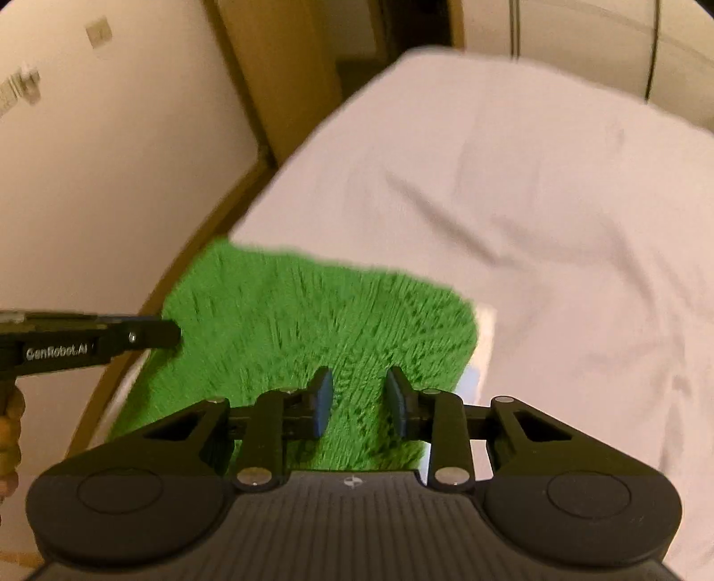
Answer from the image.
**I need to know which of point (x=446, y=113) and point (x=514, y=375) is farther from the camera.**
point (x=446, y=113)

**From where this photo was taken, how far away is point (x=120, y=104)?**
around 0.759 m

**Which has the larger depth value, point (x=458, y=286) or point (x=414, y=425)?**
point (x=458, y=286)

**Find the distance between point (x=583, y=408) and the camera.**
around 0.220 m

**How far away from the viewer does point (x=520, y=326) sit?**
around 0.266 m

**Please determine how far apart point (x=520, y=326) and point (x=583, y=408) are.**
around 0.093 m

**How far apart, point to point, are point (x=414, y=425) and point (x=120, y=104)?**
around 1.279 m

